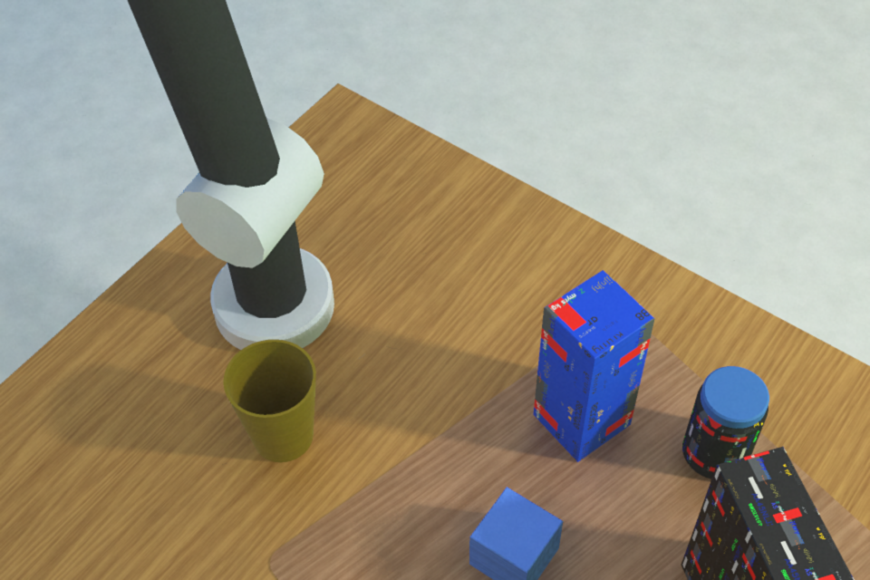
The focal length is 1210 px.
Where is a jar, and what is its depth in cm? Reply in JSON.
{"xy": [725, 419], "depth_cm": 113.5}
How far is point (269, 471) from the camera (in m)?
1.241
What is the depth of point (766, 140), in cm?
241.9
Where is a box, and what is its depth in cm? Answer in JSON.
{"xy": [591, 363], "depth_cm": 109.6}
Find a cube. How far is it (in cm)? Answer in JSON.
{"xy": [515, 539], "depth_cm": 112.2}
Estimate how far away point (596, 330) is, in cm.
110.3
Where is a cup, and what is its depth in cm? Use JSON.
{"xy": [274, 391], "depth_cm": 125.5}
